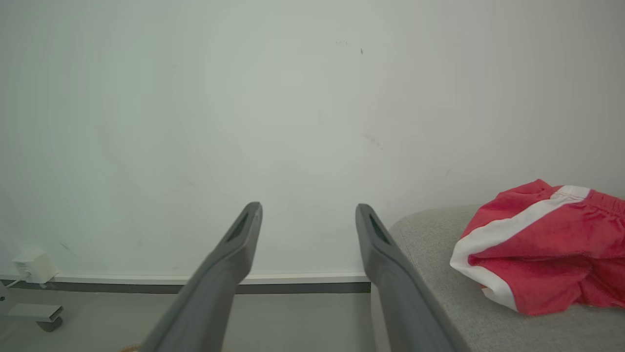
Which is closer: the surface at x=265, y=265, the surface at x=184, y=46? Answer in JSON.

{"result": "surface at x=184, y=46"}

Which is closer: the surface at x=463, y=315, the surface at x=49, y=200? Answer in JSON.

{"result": "surface at x=463, y=315"}

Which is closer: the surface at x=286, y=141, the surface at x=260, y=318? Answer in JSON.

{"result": "surface at x=286, y=141"}

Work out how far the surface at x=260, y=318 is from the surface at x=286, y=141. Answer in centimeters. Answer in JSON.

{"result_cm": 47.2}

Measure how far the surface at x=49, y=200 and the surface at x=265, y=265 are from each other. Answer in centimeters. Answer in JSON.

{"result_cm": 61.5}

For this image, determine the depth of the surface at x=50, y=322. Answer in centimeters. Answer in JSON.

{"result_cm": 62.2}

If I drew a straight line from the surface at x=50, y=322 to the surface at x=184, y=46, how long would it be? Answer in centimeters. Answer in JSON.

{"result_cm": 82.9}

